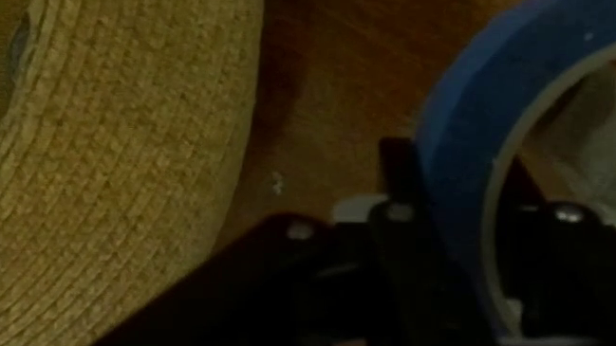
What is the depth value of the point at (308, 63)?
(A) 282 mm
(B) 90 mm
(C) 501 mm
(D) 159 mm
A
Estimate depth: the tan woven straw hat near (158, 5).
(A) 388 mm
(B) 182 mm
B
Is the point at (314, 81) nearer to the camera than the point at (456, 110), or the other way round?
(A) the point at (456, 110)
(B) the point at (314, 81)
A
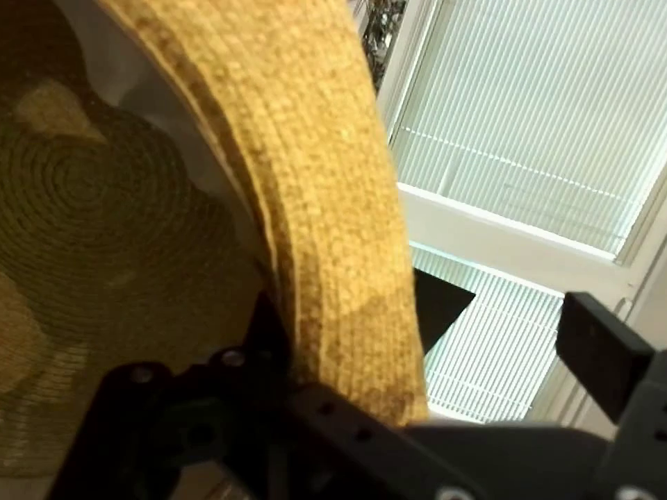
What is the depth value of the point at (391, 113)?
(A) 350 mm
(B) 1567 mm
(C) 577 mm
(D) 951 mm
B
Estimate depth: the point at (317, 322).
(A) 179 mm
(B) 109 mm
B
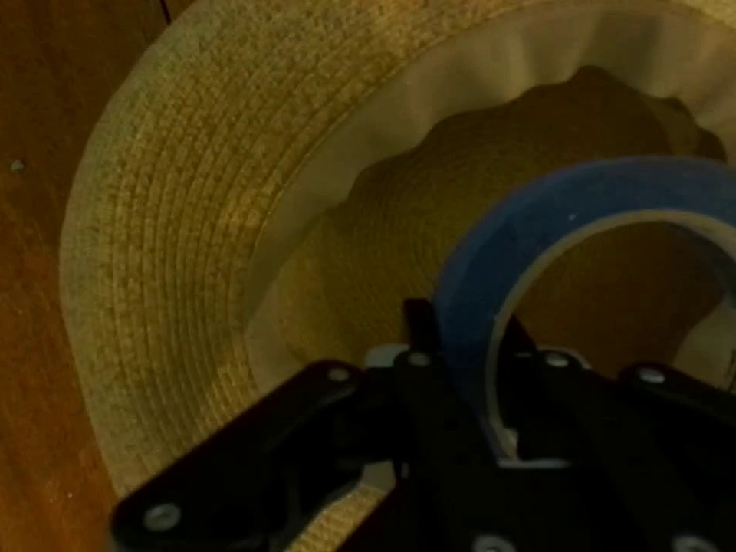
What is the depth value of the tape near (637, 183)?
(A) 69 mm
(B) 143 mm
B
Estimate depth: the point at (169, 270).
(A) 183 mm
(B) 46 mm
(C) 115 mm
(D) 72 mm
A
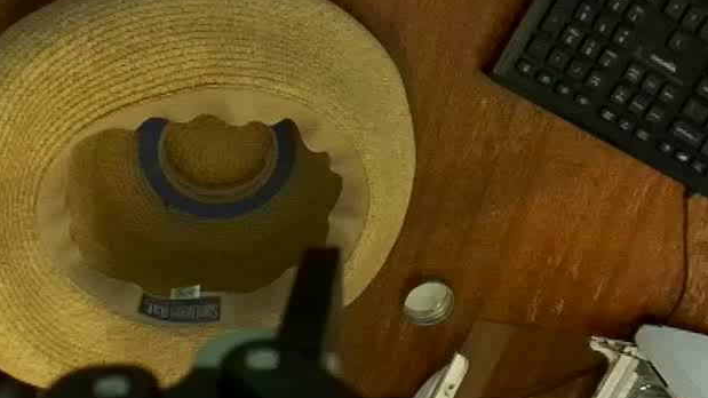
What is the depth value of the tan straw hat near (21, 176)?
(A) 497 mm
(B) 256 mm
A
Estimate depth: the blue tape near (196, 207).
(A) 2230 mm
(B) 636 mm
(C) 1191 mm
B
